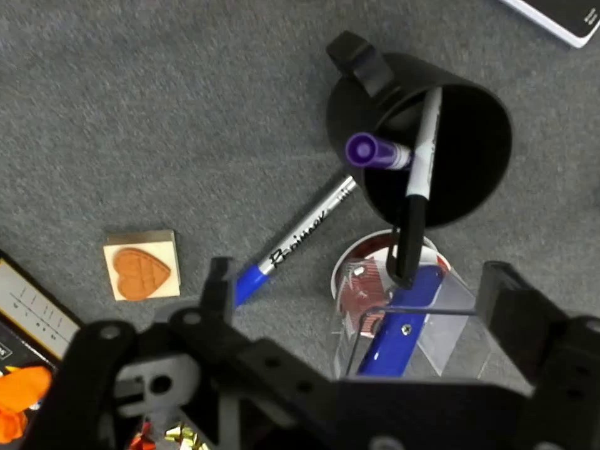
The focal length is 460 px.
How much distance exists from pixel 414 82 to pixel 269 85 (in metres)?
0.115

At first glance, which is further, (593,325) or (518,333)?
(518,333)

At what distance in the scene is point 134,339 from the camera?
10.5 centimetres

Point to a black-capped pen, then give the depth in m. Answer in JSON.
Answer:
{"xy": [418, 184], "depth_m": 0.262}

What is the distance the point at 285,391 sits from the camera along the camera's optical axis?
8.3 centimetres

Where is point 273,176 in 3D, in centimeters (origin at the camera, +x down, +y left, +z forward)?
(-3.7, 2.1, 35.4)

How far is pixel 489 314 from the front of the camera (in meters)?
0.159

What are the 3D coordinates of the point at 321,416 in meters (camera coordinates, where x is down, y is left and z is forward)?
(0.031, -0.003, 0.075)

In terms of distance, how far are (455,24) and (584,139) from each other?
0.156m

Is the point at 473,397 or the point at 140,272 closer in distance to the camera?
the point at 473,397

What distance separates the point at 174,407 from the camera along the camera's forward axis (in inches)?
4.52

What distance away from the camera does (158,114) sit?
315 mm

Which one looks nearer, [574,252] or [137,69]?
[137,69]

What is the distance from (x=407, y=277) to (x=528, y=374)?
0.108 metres

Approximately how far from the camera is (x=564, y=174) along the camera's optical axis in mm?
400

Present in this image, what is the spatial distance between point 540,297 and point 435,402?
62 mm

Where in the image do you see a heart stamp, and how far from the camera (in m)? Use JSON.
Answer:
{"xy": [142, 272], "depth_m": 0.353}

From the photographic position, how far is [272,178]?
0.354 m

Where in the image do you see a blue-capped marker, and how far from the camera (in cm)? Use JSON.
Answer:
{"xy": [291, 241], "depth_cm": 37.2}

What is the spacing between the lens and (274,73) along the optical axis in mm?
315
